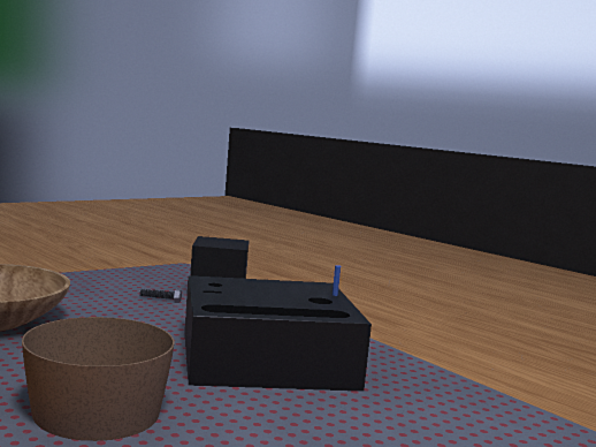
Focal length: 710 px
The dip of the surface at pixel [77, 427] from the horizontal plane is 80 degrees.
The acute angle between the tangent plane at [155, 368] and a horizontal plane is 84 degrees.
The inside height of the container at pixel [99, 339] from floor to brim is 5 centimeters.
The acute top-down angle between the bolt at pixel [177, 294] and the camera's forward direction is 90 degrees.
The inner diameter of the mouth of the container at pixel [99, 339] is 9 centimeters.
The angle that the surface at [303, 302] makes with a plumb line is 89 degrees.
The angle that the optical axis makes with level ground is 9 degrees.
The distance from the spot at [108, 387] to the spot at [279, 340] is 14 centimeters.
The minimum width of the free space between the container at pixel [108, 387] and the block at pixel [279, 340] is 3 centimeters.
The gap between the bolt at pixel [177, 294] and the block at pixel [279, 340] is 9 centimeters.
